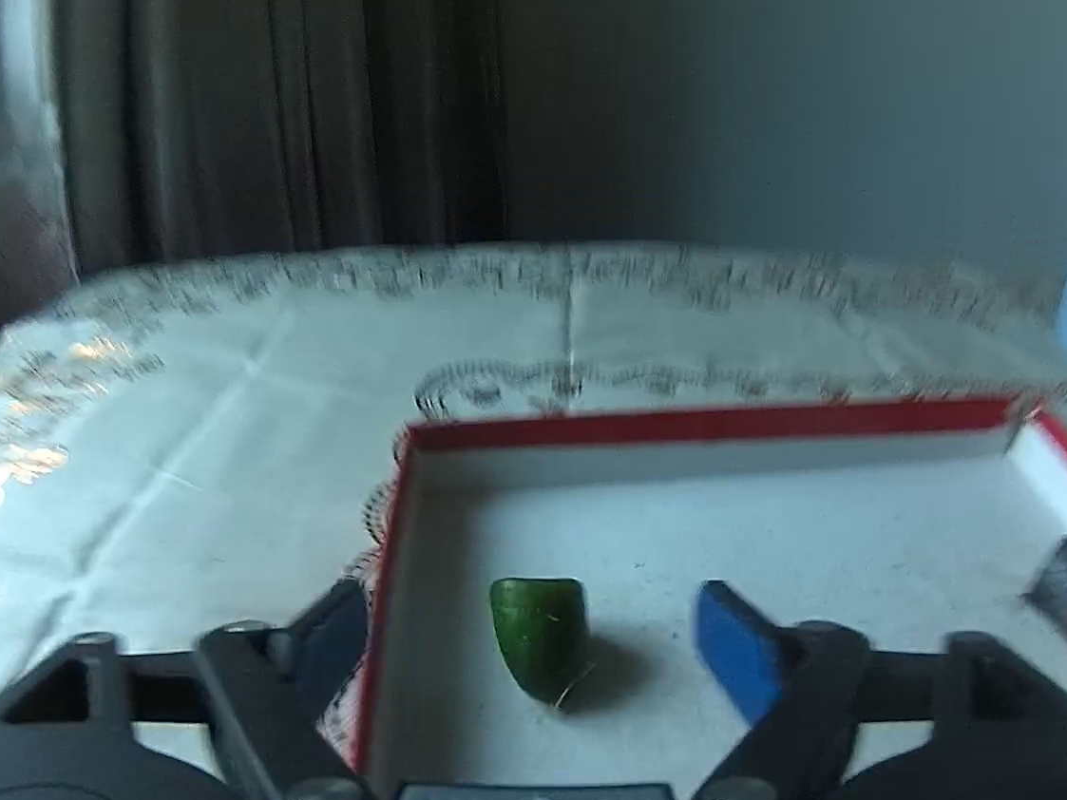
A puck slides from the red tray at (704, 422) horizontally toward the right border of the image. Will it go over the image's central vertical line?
No

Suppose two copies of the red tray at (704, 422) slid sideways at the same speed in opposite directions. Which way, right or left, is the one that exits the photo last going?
Left

